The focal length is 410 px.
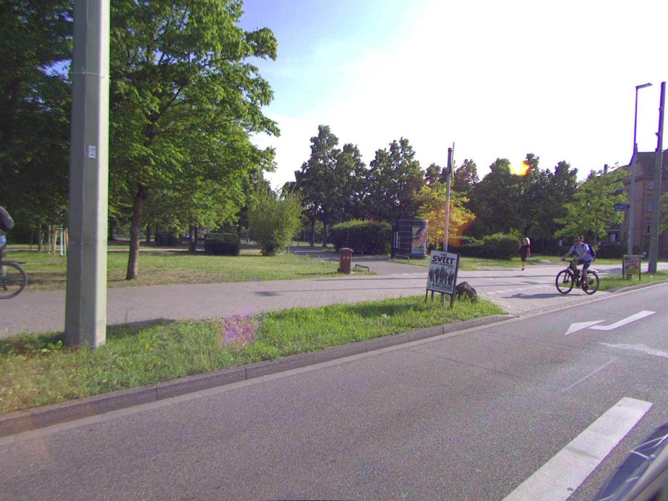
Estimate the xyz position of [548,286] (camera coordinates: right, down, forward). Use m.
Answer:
(7.27, 1.18, 14.54)

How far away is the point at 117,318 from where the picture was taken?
20.4ft

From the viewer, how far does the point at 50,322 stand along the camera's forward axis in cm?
574

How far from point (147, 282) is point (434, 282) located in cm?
694

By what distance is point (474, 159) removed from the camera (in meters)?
55.0

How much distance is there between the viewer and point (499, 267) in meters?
22.8

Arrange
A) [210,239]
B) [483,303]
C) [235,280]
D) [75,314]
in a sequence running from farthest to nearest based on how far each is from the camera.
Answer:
[210,239]
[235,280]
[483,303]
[75,314]

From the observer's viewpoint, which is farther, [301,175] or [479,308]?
[301,175]

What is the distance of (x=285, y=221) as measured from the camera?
2801cm

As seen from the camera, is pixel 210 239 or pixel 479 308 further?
pixel 210 239

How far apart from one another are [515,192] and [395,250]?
111 ft

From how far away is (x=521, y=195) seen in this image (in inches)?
2212

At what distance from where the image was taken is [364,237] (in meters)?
32.2

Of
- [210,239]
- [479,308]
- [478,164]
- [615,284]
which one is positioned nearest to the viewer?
[479,308]

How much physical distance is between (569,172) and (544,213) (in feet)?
24.8

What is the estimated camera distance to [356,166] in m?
54.4

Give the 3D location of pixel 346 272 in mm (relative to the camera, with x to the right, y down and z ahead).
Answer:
(446, 783, 15257)

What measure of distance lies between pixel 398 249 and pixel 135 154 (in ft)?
69.5

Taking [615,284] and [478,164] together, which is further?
[478,164]

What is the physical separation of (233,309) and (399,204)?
47.9 metres

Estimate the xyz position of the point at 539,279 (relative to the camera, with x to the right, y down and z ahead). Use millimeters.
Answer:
(8199, 1089, 17082)

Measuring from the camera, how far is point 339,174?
4560 centimetres

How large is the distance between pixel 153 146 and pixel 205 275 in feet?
14.5
